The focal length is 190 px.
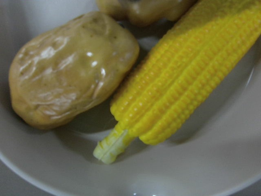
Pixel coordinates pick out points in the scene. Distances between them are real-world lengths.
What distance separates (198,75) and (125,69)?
0.048 meters

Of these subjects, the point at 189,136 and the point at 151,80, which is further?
the point at 189,136

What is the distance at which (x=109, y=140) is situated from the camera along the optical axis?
0.434ft

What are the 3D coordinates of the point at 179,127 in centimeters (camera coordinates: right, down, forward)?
(3.3, 1.9, 12.9)

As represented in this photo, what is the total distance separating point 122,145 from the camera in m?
0.131

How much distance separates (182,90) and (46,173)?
0.100 metres

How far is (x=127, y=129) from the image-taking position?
0.127 meters

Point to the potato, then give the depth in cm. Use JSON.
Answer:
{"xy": [68, 69], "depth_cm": 11.4}

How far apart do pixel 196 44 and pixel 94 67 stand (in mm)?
68

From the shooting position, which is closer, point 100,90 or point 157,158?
point 100,90

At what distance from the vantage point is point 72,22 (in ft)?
0.399

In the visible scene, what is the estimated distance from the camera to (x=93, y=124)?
153 millimetres

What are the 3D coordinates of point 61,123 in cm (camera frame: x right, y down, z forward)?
(-4.9, 1.8, 13.4)

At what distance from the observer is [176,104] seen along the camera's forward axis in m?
0.124

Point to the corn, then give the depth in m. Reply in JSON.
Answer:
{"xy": [187, 77], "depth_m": 0.124}

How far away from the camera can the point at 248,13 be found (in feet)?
0.404

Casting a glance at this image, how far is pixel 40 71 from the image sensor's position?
0.384 ft
